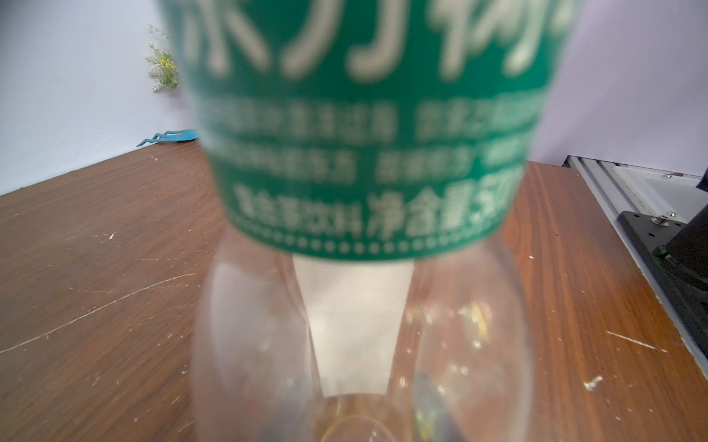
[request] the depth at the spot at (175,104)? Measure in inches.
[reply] The spot at (175,104) has a depth from the camera of 20.1 inches.
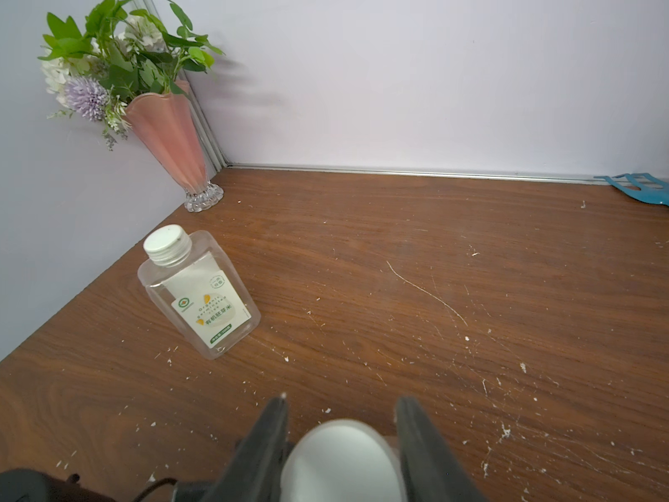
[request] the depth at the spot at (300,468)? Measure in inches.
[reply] The spot at (300,468) has a depth from the camera of 2.8 inches.
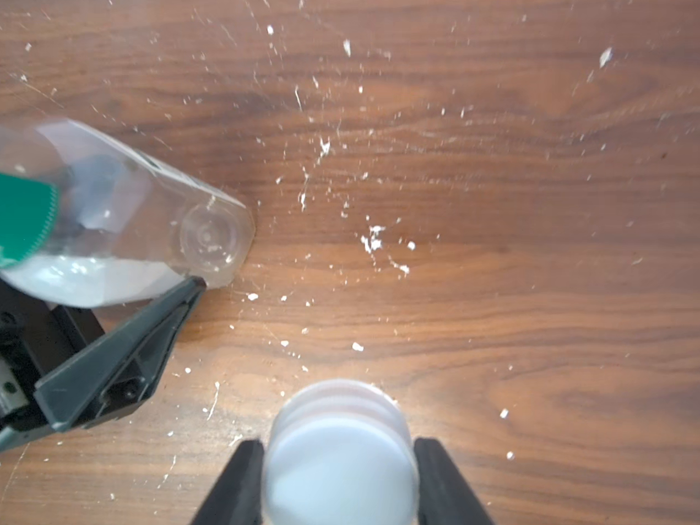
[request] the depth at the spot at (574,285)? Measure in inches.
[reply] The spot at (574,285) has a depth from the camera of 9.8 inches.
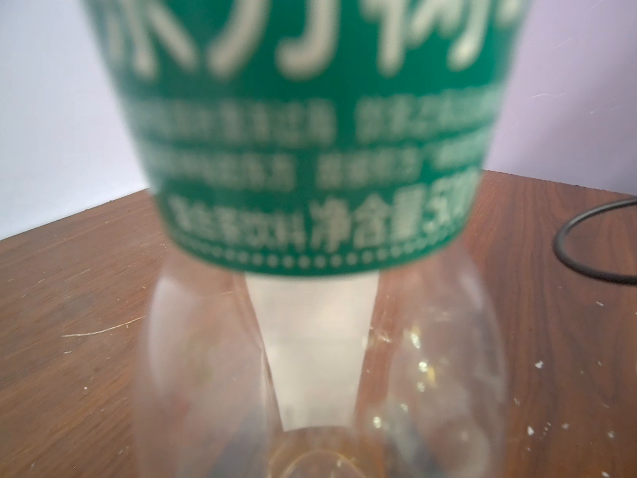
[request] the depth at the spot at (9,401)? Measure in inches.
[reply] The spot at (9,401) has a depth from the camera of 6.4 inches.
